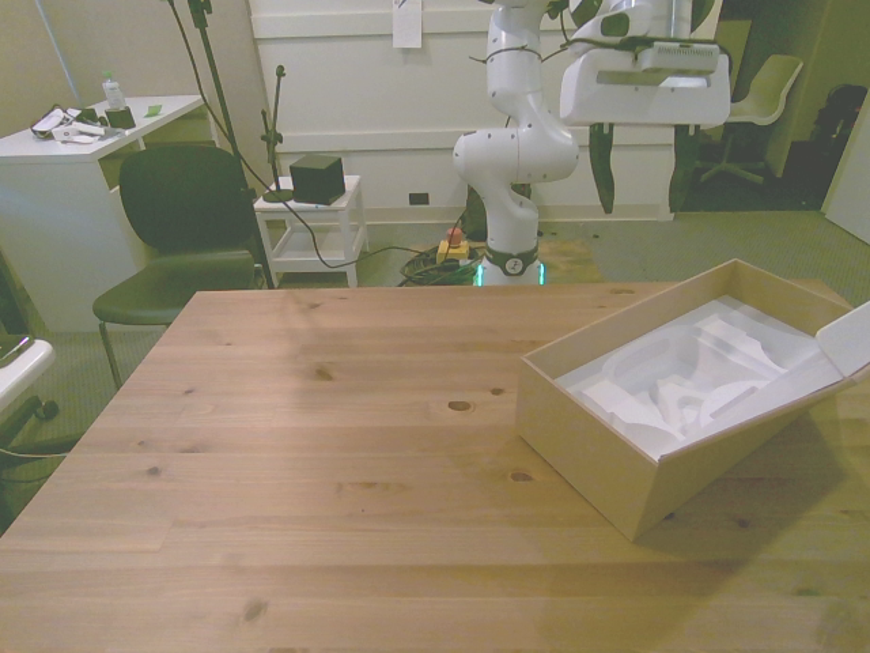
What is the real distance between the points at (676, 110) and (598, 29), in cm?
13.0
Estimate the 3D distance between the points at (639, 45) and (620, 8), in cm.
4.8
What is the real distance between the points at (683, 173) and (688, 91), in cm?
8.9
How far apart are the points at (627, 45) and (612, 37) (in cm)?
2.2
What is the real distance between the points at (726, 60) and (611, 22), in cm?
15.4
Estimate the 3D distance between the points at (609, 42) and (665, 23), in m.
0.060
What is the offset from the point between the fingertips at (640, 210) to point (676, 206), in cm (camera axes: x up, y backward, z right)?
0.4, 0.5, 4.0
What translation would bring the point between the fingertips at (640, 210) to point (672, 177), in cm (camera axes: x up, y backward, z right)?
3.9, -0.1, 3.8
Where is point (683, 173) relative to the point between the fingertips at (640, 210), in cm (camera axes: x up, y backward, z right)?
4.1, 1.1, 4.6
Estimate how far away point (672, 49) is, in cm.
58.3
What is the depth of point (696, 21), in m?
0.667
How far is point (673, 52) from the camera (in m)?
0.585
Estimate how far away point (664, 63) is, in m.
0.591
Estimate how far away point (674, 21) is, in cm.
56.3
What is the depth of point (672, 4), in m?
0.559
